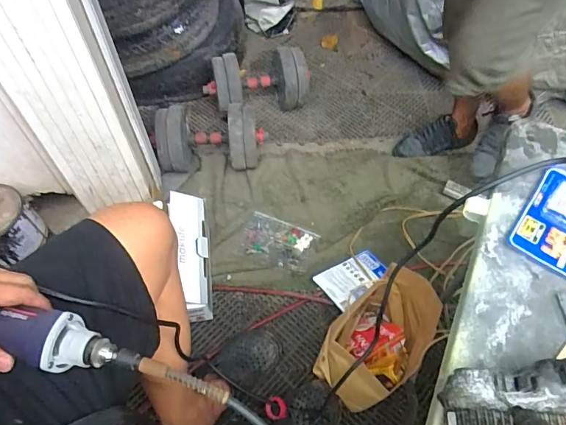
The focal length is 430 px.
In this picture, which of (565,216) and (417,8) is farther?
(417,8)

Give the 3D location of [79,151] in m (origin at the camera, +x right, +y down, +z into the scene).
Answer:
(-0.435, -0.129, 0.923)

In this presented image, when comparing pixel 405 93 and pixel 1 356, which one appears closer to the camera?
pixel 1 356

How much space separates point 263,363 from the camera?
36.78 inches

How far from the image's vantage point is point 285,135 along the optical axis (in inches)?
55.77

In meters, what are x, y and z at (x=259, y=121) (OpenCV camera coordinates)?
(-0.083, -0.310, 1.507)

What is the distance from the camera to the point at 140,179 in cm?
105.6

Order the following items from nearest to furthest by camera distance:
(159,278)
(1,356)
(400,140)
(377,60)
(1,356), (159,278), (400,140), (377,60)

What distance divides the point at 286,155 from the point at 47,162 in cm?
67.2

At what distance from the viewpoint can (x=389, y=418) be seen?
90.1 centimetres

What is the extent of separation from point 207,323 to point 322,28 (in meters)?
1.287

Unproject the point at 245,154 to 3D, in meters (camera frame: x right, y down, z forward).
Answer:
(-0.109, -0.165, 1.246)

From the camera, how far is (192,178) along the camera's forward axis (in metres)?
1.322

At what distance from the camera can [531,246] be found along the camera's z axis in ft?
1.552

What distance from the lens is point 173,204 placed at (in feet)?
3.701

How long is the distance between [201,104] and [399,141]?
65.5 cm

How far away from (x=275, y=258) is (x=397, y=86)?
783mm

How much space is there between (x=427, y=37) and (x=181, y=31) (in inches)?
29.15

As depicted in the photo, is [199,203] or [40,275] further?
[199,203]

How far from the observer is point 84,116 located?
84.5 centimetres

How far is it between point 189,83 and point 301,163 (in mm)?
458

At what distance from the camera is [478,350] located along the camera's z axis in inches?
16.29

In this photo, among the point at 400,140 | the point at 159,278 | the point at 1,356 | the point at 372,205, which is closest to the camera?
the point at 1,356
